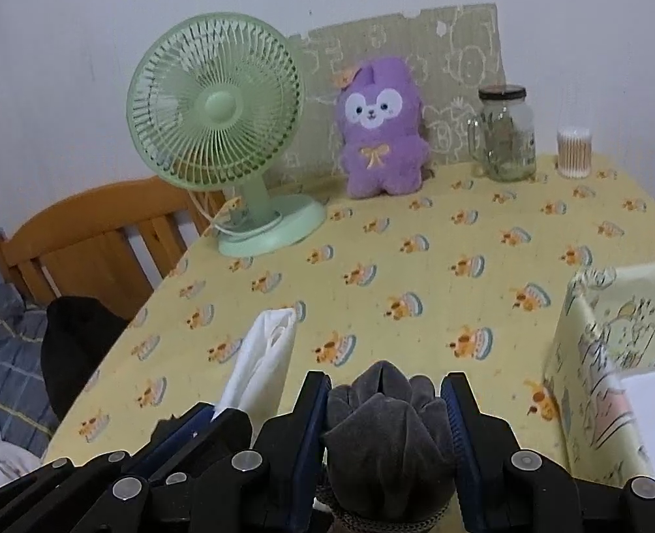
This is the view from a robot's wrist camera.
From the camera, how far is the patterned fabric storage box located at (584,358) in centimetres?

15.6 cm

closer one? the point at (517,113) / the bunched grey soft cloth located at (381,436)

the bunched grey soft cloth located at (381,436)

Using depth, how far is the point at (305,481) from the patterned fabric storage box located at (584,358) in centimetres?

14.7 cm

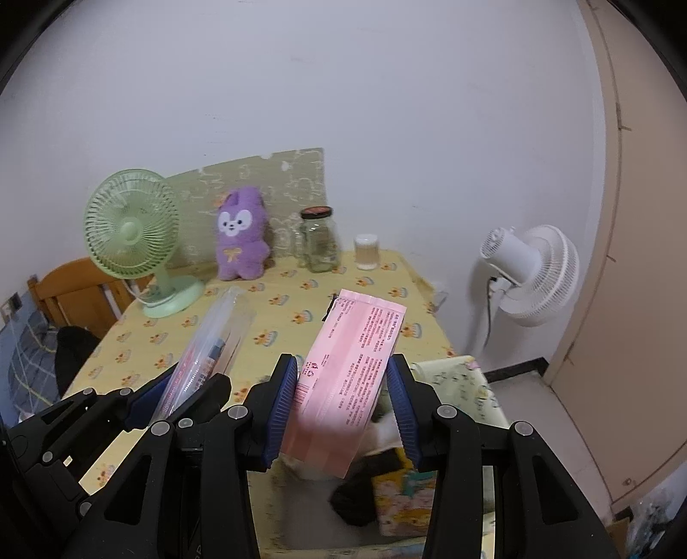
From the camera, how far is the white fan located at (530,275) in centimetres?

54.0 cm

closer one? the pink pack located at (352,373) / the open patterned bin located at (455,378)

the pink pack

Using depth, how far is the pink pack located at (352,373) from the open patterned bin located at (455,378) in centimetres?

15.5 cm

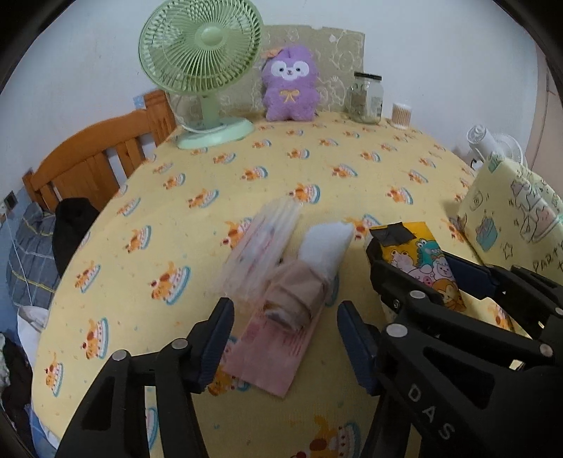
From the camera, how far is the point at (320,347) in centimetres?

12.0 cm

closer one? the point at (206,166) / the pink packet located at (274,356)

the pink packet located at (274,356)

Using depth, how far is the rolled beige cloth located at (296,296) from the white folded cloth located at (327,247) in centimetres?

4.8 cm

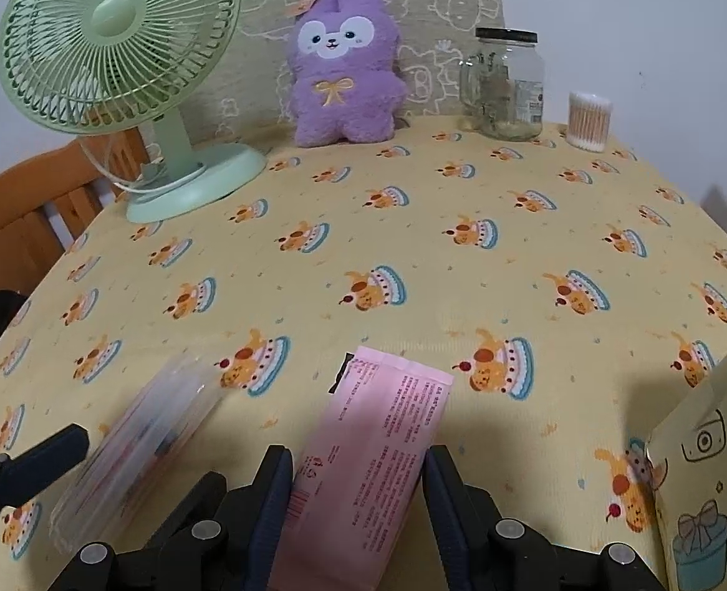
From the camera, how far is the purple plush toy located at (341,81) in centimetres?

38.3 cm

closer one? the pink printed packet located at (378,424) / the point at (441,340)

the pink printed packet located at (378,424)

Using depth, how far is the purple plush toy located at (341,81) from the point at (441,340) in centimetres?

33.8 cm

